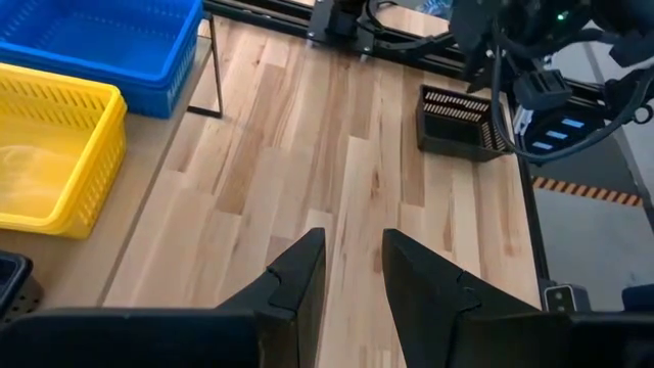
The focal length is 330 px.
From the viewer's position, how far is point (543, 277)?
0.511 m

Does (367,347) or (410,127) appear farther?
(410,127)

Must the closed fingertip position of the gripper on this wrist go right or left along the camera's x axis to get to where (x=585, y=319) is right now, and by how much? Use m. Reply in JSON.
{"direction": "right", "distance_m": 0.018}

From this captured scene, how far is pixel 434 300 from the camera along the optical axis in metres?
0.067

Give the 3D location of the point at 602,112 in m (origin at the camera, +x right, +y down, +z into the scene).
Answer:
(0.601, -0.163, 0.720)

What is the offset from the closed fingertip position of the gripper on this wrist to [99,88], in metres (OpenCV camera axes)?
(-0.184, -0.094, 0.138)

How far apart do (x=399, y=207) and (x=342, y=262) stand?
13.1 cm

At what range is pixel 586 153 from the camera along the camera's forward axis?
214.1 cm

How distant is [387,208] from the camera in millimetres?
514

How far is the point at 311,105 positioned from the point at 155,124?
0.296 m

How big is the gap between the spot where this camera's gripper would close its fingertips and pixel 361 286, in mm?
360

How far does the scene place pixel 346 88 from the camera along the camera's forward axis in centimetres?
61.4

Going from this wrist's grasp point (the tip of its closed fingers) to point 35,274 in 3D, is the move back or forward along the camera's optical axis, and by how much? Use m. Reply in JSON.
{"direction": "forward", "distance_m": 0.137}

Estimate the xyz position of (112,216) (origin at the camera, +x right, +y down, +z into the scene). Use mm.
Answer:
(-184, 25, 278)

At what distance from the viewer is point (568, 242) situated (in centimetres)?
183.4

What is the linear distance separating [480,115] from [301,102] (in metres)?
0.340

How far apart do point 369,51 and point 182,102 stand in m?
0.417

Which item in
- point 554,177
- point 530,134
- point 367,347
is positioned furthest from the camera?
point 554,177

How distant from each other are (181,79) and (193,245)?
211 mm

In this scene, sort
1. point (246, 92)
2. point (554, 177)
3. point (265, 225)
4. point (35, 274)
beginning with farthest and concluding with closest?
point (554, 177)
point (246, 92)
point (265, 225)
point (35, 274)

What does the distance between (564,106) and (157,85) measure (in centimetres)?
79.4

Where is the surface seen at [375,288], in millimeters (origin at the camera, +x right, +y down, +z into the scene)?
(63, 139, 451)

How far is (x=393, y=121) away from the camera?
0.600 meters

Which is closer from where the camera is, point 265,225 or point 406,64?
point 265,225

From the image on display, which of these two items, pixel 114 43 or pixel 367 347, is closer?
pixel 114 43

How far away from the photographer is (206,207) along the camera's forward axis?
45.4 cm

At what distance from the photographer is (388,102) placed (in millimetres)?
620
